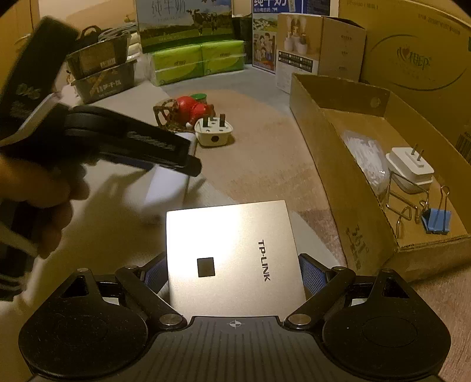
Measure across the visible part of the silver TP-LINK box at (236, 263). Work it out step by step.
True size: about 7.3 cm
Edges: (167, 269), (298, 258)
Apparent size = sqrt((298 - 167)^2 + (269 - 258)^2) = 131 px
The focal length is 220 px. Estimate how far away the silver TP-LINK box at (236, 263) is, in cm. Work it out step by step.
Distance = focal length * true size / apparent size = 220 * 7.3 / 131 = 12.3 cm
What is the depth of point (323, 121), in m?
0.198
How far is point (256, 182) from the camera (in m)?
0.229
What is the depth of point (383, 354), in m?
0.035
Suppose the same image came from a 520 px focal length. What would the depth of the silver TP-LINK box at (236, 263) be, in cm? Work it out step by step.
Distance = focal length * true size / apparent size = 520 * 7.3 / 131 = 29.0 cm
